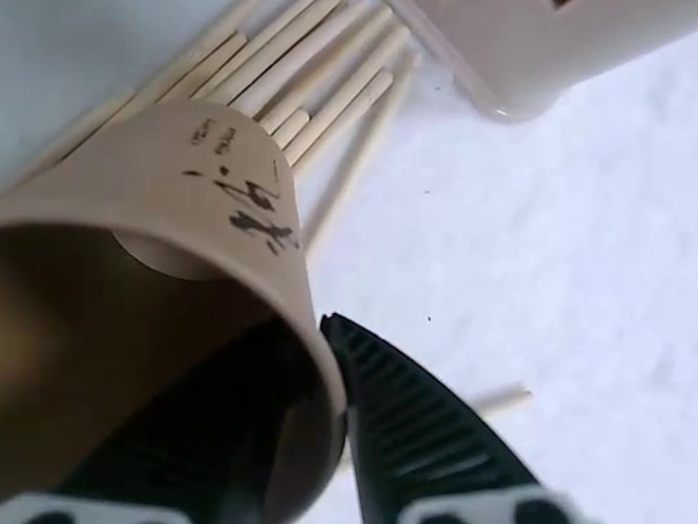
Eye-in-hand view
Between point column 284, row 4 and point column 531, row 101, what's the distance? In centimeters, please.
=> Roughly 8.2 centimetres.
Is point column 36, row 69 or point column 585, row 311 the nearer one?
=> Point column 36, row 69.
What is the depth value of point column 490, row 72? In centimeters, please.
=> Roughly 18.4 centimetres.
If I drew a straight line from point column 190, row 39 to the wooden chopsticks located at column 311, row 56, how long would it be? In centimeters, please.
=> Roughly 3.6 centimetres.
For this image, is the wooden chopsticks located at column 311, row 56 less than 23 centimetres away from the camera? Reply YES or NO.
=> YES.
Give me the depth of point column 190, row 39. In centimeters, please.
=> Roughly 17.8 centimetres.
